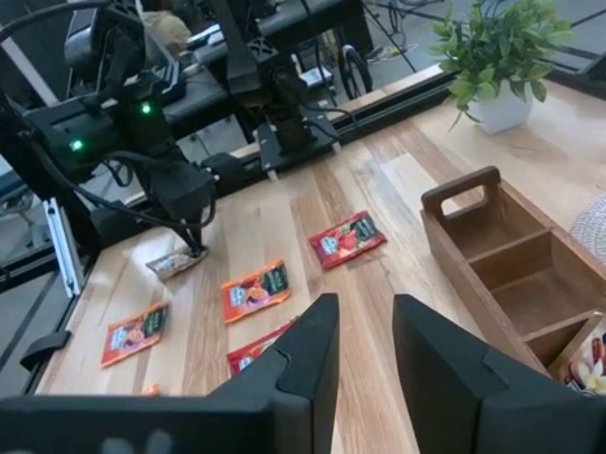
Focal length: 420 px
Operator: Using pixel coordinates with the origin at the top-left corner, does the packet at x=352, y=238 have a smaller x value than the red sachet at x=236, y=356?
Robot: No
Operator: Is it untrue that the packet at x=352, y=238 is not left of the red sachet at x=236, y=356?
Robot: No
